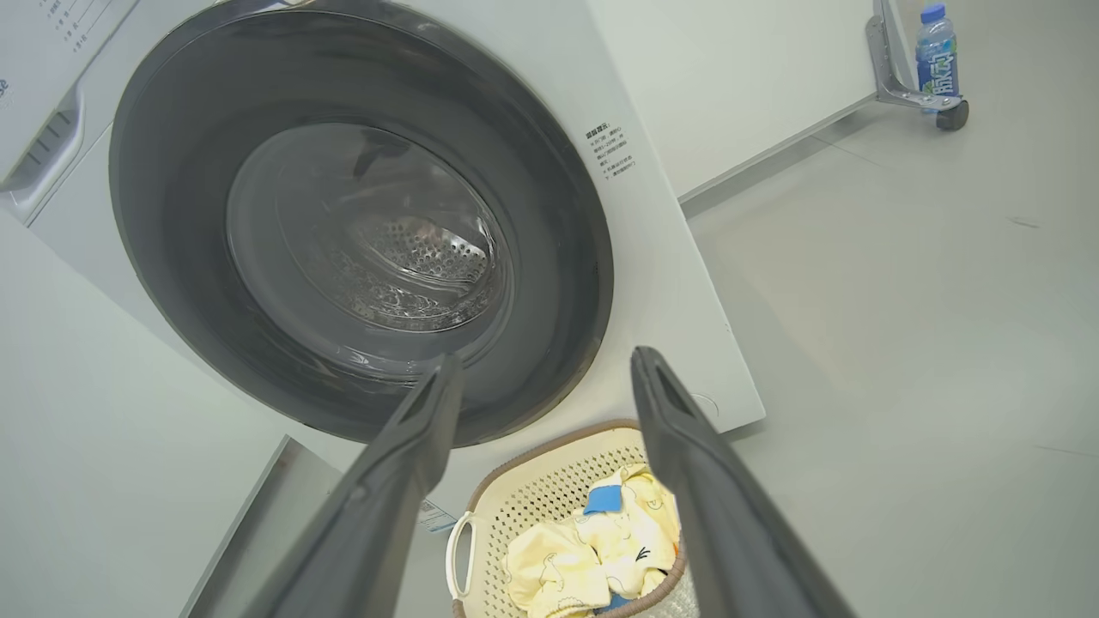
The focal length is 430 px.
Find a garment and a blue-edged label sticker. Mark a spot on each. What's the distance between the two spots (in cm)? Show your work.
Garment: pixel (555, 576), depth ≈ 51.6 cm
Blue-edged label sticker: pixel (604, 499), depth ≈ 54.7 cm
Difference across the image ≈ 10.4 cm
Depth difference = 54.7 − 51.6 = 3.1 cm
Distance = √(difference across the image² + depth difference²) = √(10.4² + 3.1²) = 10.9 cm
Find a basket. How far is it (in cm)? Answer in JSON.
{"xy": [532, 492], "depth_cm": 59.6}
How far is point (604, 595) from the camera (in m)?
0.477
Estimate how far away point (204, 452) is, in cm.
105.8
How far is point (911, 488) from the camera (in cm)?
43.7
